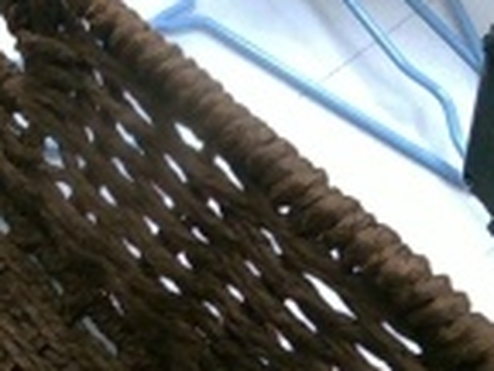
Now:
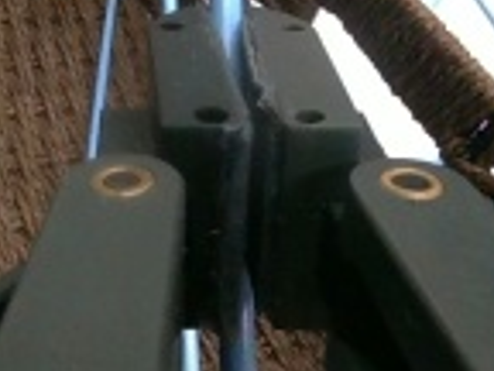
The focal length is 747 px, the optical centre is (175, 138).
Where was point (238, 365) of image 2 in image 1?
moved
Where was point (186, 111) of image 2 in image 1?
on the gripper
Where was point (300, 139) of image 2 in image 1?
on the gripper
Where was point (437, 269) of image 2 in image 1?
on the gripper
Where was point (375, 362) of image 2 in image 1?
on the gripper
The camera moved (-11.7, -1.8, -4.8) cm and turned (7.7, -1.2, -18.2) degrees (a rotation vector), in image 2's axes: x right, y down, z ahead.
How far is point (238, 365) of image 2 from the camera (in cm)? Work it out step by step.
Match in image 1: it moved, so can't triangulate
Estimated depth ≈ 9.6 cm
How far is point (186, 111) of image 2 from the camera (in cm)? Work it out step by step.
Match in image 1: it moves with the camera, so can't triangulate
Estimated depth ≈ 9.0 cm
